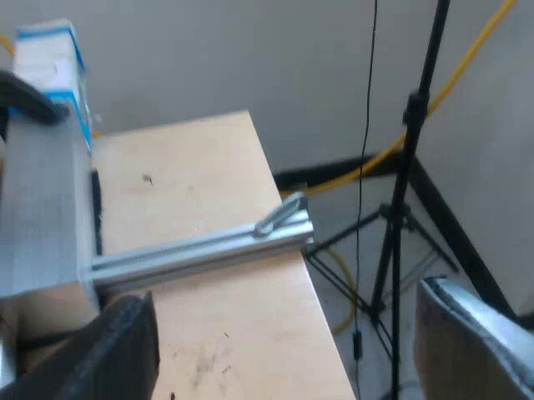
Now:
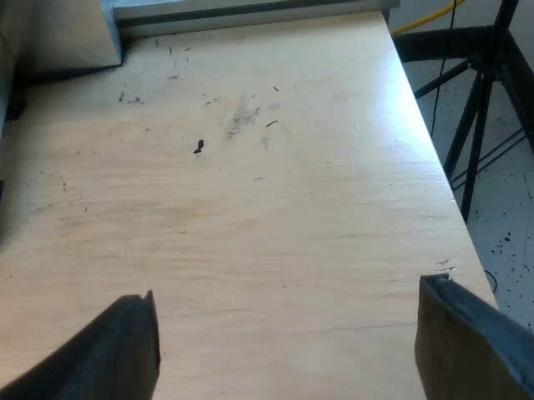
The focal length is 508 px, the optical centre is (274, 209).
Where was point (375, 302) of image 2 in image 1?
out of view
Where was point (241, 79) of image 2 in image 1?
[198, 327]
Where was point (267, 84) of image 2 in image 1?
[219, 330]
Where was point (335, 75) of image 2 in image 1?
[271, 316]
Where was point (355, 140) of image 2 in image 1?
[291, 379]
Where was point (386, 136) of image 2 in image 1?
[315, 372]
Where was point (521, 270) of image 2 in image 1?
hidden
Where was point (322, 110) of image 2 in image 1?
[264, 352]
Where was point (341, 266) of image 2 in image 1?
out of view
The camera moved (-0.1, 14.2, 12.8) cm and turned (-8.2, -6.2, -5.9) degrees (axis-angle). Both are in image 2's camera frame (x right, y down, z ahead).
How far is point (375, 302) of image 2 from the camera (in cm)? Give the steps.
In image 1: out of view, so can't triangulate
Estimated depth ≈ 29.0 cm
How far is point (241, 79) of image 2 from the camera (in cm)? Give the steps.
In image 1: (198, 327)
Lens distortion: small
Corrected for the turn = (198, 327) rotated by (8.2, 6.2, 5.9) degrees = (247, 246)
Disparity in y = 246 - 79 = 167 px
Pixels from centre = 246 - 209 = 37 px
Depth = (focal length × move down - pixels from centre × move ahead) / disparity = (508 × 14.2 - 37 × 12.8) / 167 = (7213.6 - 473.6) / 167 = 6740 / 167 = 40.4 cm
